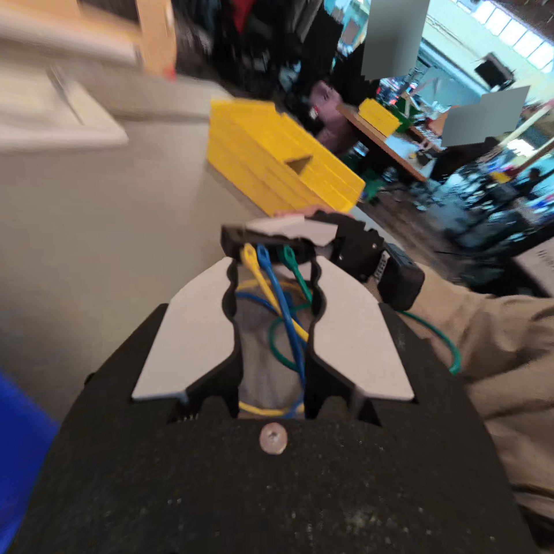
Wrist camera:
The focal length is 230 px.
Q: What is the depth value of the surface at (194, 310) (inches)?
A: 3.5in.
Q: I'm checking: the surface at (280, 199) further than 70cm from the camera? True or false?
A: false
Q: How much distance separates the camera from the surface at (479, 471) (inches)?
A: That's 1.9in.
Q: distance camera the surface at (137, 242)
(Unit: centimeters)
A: Its depth is about 29.3cm.
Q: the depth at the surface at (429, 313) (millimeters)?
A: 361mm or so.
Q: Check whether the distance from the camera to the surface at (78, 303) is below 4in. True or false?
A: false
